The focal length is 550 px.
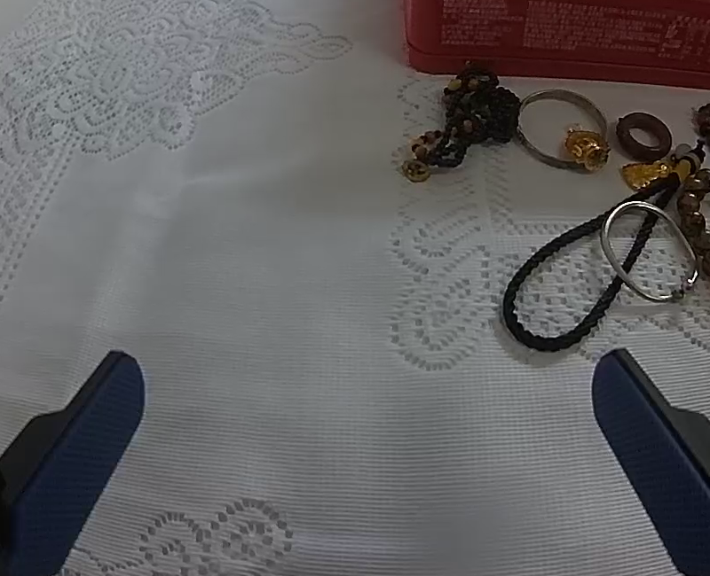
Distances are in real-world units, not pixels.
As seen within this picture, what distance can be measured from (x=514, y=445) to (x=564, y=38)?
0.210m

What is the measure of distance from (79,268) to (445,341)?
159mm

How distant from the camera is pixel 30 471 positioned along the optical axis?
0.070m

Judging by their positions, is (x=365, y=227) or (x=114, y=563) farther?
(x=365, y=227)

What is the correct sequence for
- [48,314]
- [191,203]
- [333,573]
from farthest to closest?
[191,203], [48,314], [333,573]

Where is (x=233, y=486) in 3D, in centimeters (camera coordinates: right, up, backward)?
(-3.9, -6.6, -16.8)

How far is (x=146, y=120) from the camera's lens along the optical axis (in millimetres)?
275

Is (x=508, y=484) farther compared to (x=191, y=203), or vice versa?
(x=191, y=203)

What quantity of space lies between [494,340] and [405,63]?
17.6 cm

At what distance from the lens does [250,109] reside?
27.3 cm

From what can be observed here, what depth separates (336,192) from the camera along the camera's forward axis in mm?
236

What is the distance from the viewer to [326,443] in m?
0.175

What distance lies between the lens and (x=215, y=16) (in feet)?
1.105

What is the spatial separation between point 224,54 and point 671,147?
0.860 ft

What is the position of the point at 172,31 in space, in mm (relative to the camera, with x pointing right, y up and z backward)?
(-128, 173, -332)

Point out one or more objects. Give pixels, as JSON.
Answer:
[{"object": "silver bangle", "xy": [646, 252]}, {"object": "black braided cord", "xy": [571, 283]}, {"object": "wooden ring", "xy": [643, 134]}]

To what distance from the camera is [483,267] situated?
0.208 meters

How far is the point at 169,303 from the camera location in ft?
0.687
